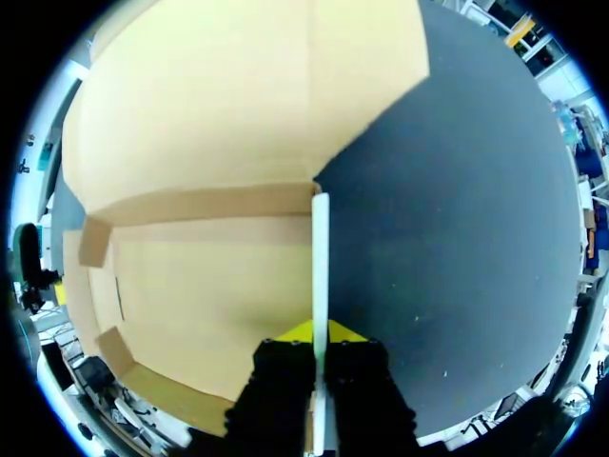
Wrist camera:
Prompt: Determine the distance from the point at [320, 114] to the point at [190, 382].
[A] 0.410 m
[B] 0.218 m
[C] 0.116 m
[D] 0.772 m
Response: B

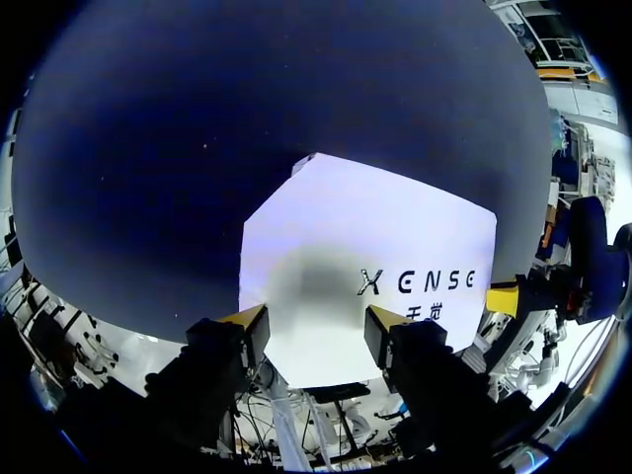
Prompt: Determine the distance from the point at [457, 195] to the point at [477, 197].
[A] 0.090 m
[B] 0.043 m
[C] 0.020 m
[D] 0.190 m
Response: B

